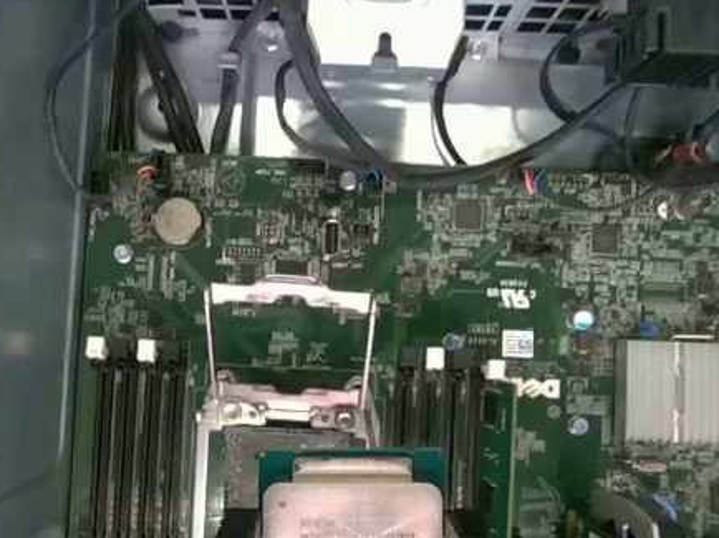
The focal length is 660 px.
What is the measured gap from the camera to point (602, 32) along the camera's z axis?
0.297 metres

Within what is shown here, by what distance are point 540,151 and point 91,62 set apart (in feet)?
0.631

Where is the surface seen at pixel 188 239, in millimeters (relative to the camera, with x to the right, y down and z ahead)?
(-71, -12, 269)

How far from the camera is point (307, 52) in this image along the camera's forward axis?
0.697 ft

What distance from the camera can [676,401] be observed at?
270mm

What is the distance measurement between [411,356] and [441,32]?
11.9 centimetres

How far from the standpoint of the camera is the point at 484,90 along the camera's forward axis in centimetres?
30.1

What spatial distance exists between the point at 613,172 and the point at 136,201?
0.667 ft

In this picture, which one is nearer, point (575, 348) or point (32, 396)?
point (32, 396)

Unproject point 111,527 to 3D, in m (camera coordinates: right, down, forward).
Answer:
(-0.102, 0.106, 0.261)

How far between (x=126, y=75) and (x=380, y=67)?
0.480ft

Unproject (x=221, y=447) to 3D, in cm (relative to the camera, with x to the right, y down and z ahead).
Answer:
(-5.7, 7.4, 26.7)

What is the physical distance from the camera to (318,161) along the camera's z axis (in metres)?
0.278

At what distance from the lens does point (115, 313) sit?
10.70 inches

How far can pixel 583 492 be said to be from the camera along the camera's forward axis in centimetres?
27.5

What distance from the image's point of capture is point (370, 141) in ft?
0.973

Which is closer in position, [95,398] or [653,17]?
[653,17]

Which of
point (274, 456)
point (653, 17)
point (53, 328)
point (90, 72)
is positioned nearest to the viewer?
point (274, 456)

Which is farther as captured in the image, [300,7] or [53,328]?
[53,328]

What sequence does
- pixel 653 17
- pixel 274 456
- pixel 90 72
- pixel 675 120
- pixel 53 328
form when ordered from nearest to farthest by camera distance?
pixel 274 456, pixel 653 17, pixel 53 328, pixel 90 72, pixel 675 120

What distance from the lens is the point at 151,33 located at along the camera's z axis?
0.285m

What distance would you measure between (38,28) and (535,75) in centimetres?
20.8

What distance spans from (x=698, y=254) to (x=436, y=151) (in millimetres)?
119
